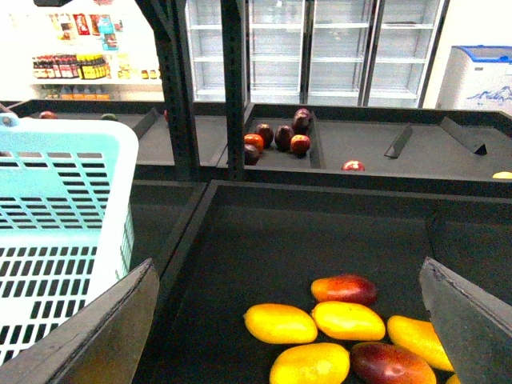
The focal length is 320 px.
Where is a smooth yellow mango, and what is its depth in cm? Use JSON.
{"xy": [280, 322], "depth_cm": 52.0}
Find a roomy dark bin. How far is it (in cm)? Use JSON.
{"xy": [264, 232], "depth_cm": 79.3}
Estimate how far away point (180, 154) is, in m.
0.89
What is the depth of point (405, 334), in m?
0.51
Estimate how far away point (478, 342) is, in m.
0.08
